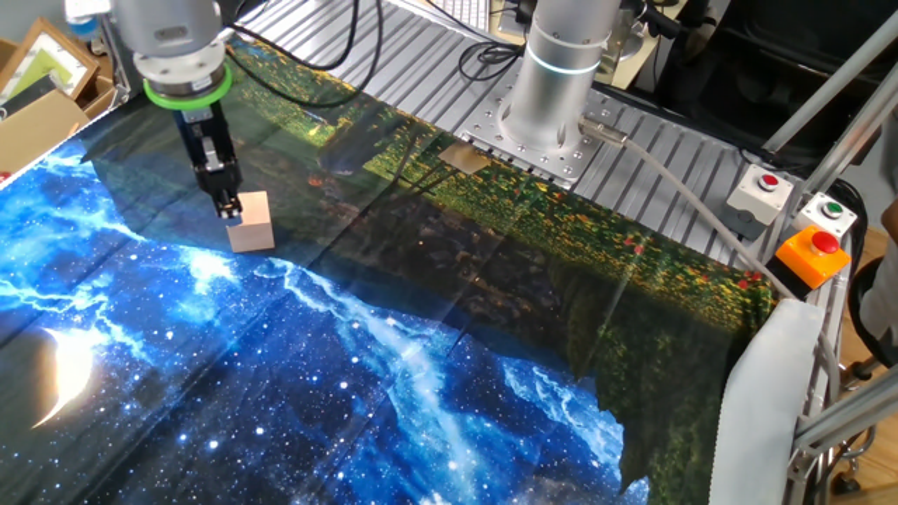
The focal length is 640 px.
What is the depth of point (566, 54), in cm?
99.1
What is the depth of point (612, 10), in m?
0.947
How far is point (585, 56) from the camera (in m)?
0.997
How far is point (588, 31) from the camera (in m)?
0.958
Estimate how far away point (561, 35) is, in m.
0.970
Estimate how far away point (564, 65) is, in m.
1.007
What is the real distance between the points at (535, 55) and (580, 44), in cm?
8.1
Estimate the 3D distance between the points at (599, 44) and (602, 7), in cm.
7.0
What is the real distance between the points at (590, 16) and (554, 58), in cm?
8.8
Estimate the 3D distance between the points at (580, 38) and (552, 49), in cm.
4.8
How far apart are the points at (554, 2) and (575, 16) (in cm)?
3.8
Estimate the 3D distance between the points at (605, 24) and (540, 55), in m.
0.109
